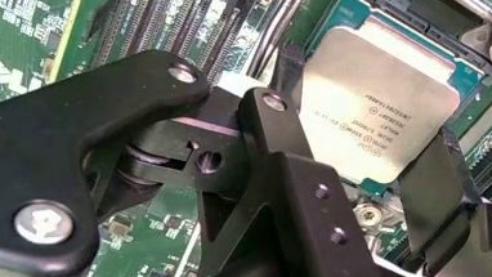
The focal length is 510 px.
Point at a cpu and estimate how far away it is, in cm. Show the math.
Location: (379, 93)
Edges: (307, 60), (433, 135)
Size in pixels = √((433 - 307)² + (135 - 60)²) = 147 px
Real size ≈ 4.3 cm
Distance = focal length × real size / size in pixels = 510 × 4.3 / 147 = 14.9 cm
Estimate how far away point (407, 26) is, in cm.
13.8
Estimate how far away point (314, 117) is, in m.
0.147
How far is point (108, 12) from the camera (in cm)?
13.5
